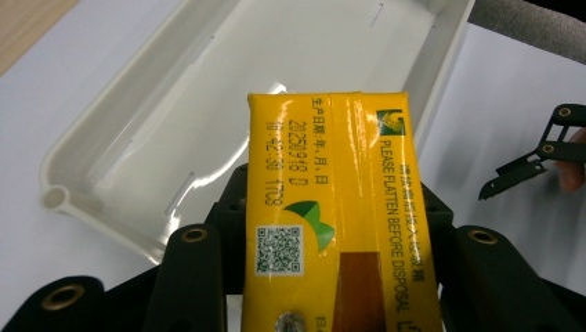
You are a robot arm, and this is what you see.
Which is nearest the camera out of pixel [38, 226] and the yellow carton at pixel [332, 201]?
It's the yellow carton at pixel [332, 201].
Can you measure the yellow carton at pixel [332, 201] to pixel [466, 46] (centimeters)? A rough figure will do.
28 cm or so.
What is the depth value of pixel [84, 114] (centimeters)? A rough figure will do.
It's 20 cm away.
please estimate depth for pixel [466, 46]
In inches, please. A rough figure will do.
Roughly 11 in.
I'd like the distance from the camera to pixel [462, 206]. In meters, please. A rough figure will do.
I'd say 0.23 m.
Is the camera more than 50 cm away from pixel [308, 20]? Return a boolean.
False
